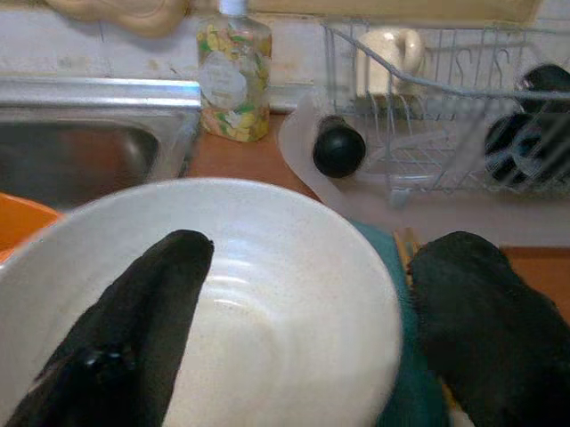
Estimate depth: point (508, 311).
A) 3 inches
B) 23 inches
C) 5 inches
D) 11 inches
A)
Estimate depth: point (176, 303).
A) 3 inches
B) 4 inches
A)
Estimate depth: point (232, 395).
A) 4 inches
B) 6 inches
B)
Estimate depth: point (165, 81).
A) 12 inches
B) 19 inches
B)
Estimate depth: point (34, 277).
A) 3 inches
B) 2 inches
C) 6 inches
C)
Estimate depth: point (116, 20).
A) 29 inches
B) 17 inches
B)
